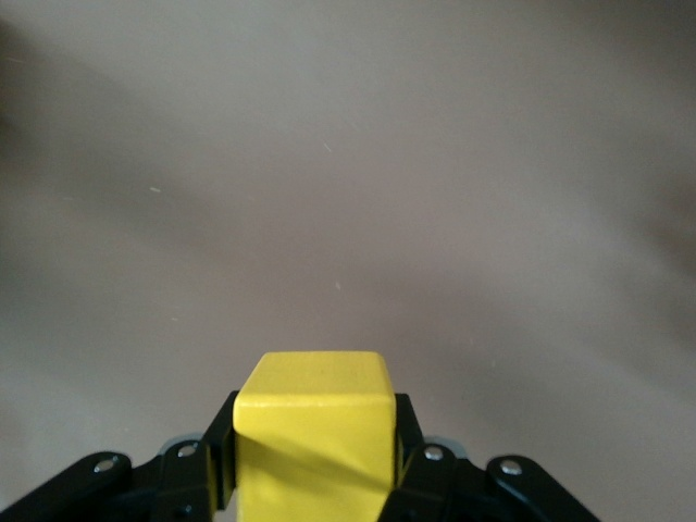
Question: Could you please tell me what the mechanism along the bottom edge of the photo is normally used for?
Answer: It looks like a gripper, which is normally used for grasping and holding objects.

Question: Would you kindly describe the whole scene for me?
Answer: A yellow block-shaped object is at the bottom centre, with black jointed gripper parts fitted with metal screws on either side. The rest of the view is a plain grey-beige surface with soft shadows and a few tiny pale specks.

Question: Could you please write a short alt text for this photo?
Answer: A bright yellow block sits between black gripper fingers in front of a plain greyish surface.

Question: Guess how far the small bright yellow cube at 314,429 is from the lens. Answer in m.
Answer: 0.130 m

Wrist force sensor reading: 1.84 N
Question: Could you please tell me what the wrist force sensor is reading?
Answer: The wrist force sensor is reading 1.84 N.

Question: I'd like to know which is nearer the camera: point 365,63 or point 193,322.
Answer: Point 365,63

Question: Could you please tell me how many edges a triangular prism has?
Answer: A triangular prism has nine edges.

